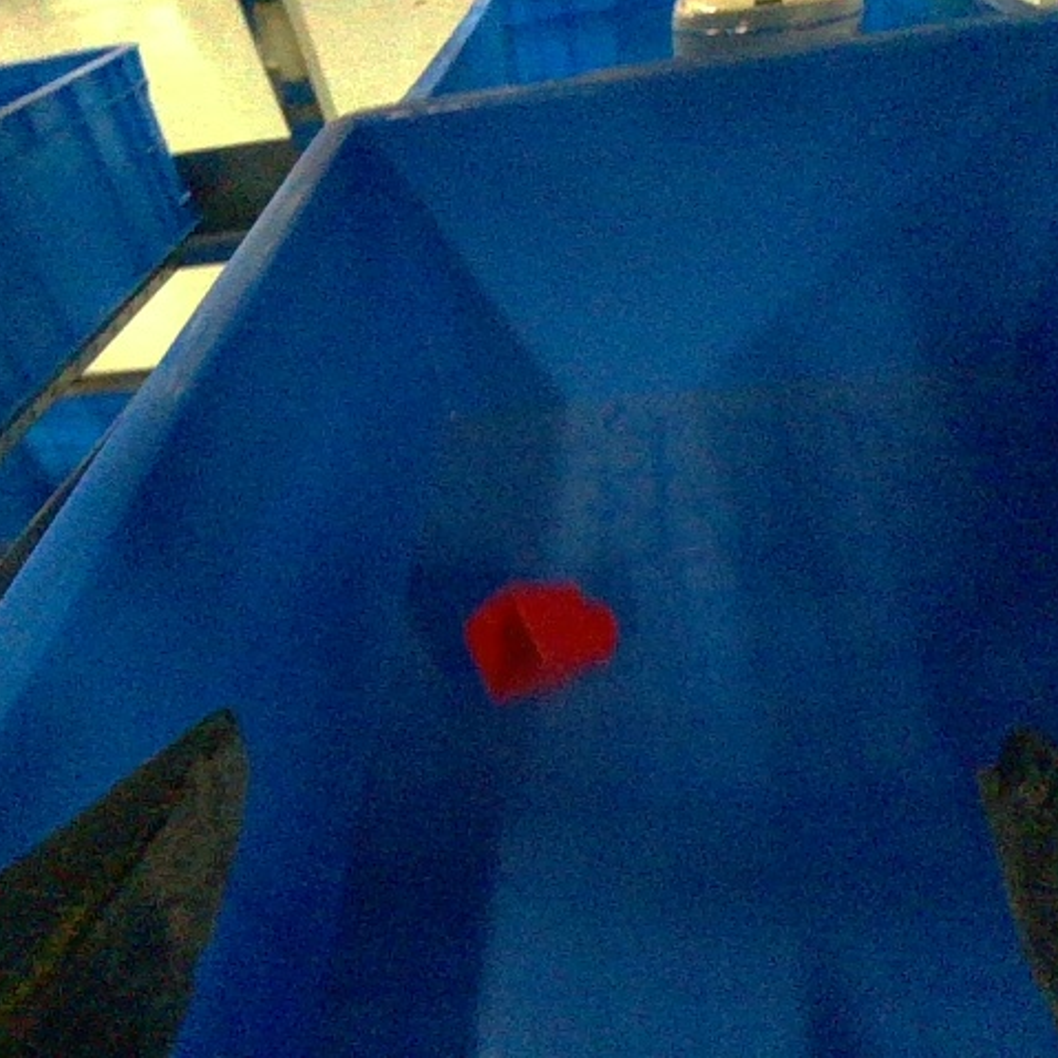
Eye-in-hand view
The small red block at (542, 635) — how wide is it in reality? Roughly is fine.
6 centimeters
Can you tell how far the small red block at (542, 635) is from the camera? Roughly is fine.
37 centimeters
